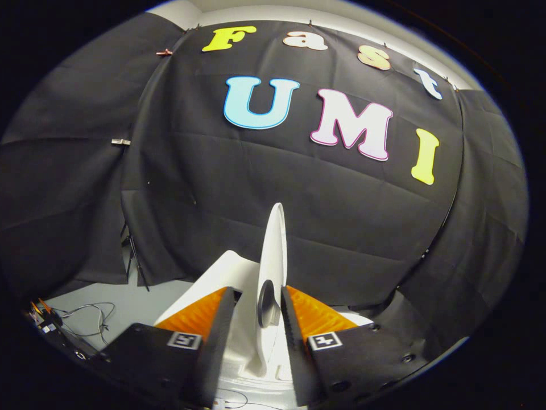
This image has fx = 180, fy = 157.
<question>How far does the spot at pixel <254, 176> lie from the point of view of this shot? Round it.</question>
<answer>approx. 83 cm</answer>
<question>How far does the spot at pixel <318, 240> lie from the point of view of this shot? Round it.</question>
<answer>approx. 89 cm</answer>
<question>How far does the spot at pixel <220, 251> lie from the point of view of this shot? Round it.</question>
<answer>approx. 97 cm</answer>
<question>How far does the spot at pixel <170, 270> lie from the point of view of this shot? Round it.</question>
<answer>approx. 102 cm</answer>
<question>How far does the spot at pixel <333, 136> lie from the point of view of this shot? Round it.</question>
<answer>approx. 73 cm</answer>
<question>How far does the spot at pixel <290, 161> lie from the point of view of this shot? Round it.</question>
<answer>approx. 79 cm</answer>
